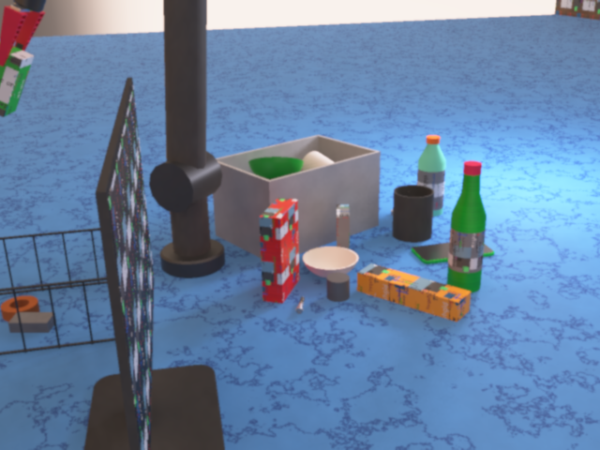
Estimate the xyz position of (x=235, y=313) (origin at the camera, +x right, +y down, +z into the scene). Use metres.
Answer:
(-0.109, 0.151, 1.170)

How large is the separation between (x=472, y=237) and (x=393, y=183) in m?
0.639

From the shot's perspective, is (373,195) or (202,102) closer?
(202,102)

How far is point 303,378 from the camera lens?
989mm

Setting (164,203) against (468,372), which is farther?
(164,203)

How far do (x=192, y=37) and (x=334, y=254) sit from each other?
1.594 ft

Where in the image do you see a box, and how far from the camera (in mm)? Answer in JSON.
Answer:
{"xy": [279, 249], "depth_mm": 1162}

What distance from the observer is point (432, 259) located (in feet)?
4.398

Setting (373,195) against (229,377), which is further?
(373,195)

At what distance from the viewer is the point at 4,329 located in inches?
44.66

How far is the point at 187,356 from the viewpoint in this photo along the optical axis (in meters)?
1.048

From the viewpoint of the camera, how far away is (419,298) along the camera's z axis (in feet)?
3.804

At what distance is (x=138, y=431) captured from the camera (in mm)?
607

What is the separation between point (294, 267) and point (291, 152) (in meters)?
0.397

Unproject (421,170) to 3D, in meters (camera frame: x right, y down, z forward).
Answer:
(0.273, -0.123, 1.549)

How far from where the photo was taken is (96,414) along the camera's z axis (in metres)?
0.903

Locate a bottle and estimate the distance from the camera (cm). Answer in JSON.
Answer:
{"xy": [467, 232], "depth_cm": 118.1}

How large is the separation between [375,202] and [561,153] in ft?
2.712

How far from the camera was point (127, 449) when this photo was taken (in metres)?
0.838
